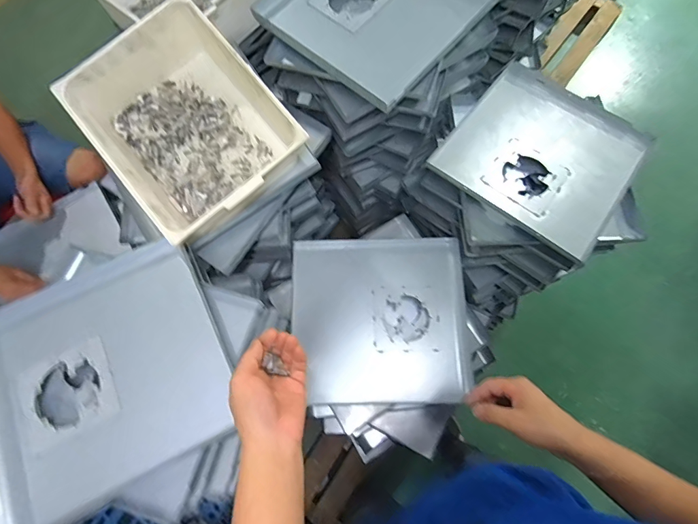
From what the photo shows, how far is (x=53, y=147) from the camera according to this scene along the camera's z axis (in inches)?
41.20

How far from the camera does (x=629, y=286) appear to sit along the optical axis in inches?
53.62

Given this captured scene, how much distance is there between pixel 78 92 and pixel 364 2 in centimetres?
54.4

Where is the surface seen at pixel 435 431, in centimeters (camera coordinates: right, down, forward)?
(17.3, 33.7, 79.4)

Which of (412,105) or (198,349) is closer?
(198,349)

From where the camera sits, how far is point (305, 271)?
2.667 ft

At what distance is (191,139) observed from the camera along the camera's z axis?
76.0 centimetres

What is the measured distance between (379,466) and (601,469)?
2.780 feet

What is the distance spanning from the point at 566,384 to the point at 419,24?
45.43 inches

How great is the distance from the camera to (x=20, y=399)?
22.49 inches

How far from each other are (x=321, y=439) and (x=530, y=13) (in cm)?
137.3

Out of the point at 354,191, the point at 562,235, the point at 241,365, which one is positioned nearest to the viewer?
the point at 241,365

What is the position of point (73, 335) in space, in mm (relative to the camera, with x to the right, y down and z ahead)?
(-422, 113, 609)

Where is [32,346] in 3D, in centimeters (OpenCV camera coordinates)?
(-47.6, 12.7, 60.0)

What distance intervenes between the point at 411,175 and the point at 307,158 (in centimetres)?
30.9

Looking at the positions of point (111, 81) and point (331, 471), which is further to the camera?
point (331, 471)

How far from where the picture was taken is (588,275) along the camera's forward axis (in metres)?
1.361

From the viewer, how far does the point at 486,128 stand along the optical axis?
31.18 inches

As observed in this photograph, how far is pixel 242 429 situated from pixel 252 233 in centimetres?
43.6

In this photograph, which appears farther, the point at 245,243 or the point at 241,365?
the point at 245,243

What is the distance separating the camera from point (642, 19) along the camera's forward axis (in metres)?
1.708

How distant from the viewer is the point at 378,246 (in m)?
0.819

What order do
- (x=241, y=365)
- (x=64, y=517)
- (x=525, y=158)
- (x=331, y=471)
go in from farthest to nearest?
(x=331, y=471)
(x=525, y=158)
(x=64, y=517)
(x=241, y=365)
